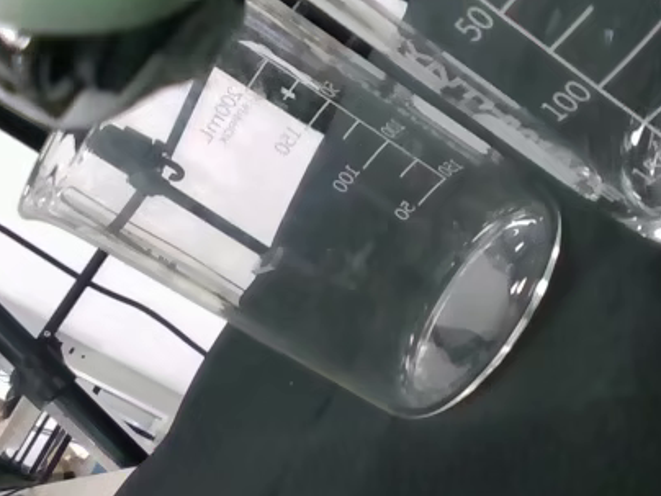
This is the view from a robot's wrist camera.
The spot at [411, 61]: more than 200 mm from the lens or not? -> Nope.
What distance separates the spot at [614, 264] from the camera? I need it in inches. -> 7.2 in.
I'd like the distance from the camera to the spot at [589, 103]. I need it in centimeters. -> 14.6 cm.
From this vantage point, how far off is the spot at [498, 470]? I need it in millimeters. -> 179 mm.
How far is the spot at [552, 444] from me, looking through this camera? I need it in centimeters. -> 16.7 cm.
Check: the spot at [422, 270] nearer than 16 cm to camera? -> Nope.
